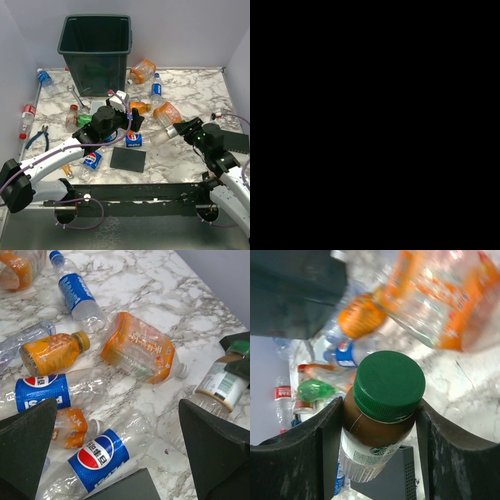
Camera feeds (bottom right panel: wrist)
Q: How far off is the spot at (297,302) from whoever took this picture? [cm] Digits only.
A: 46.1
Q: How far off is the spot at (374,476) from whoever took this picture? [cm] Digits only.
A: 18.8
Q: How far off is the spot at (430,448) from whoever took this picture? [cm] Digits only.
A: 9.9
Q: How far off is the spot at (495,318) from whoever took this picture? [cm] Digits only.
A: 23.1
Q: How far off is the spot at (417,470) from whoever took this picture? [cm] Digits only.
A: 31.5
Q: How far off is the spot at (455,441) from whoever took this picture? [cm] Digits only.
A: 6.9
